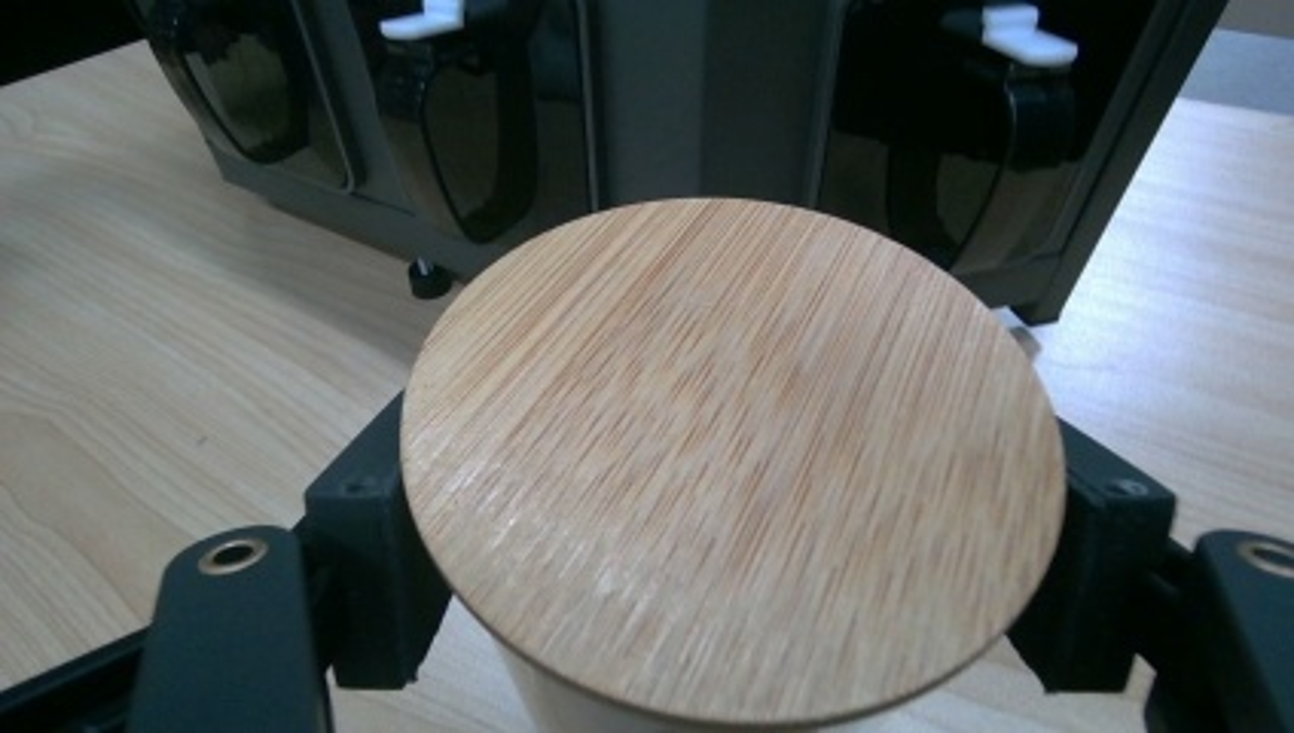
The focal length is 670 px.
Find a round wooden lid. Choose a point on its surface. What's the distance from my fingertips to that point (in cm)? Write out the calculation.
Where the fingertips would meet: at (698, 405), depth: about 11.2 cm
Round wooden lid: at (730, 435), depth: about 6.3 cm
Forward = object depth - fingertip depth = 6.3 - 11.2 = -4.9 cm
Right of the fingertips: about -0.1 cm
Down from the fingertips: about 0.0 cm
Straight-line distance = sqrt(forward^2 + right^2 + down^2) = sqrt((-4.9)^2 + (-0.1)^2 + 0.0^2) = 4.9 cm
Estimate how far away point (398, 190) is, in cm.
23.9
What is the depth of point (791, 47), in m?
0.140
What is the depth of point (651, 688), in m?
0.048
